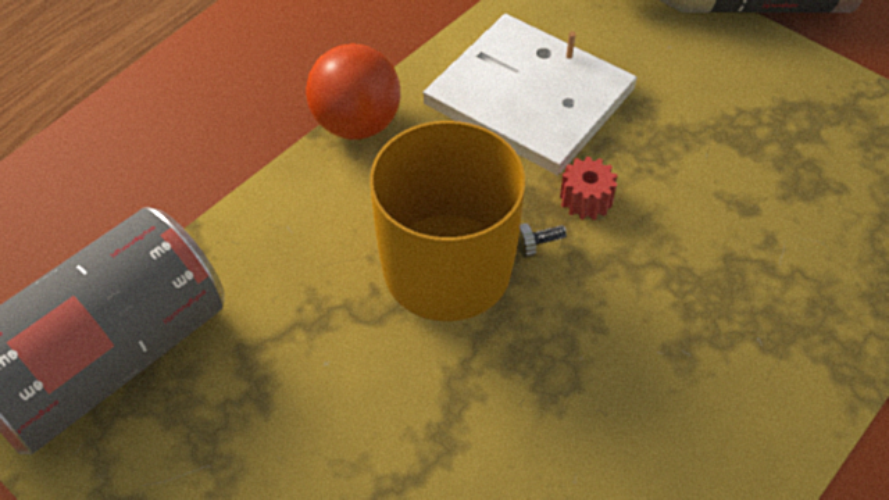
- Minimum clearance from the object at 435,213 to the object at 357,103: 6 cm
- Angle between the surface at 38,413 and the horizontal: 70°
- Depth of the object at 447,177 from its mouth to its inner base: 8 cm
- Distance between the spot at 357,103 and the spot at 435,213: 8 cm
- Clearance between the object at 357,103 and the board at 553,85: 2 cm
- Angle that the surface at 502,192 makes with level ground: 89°
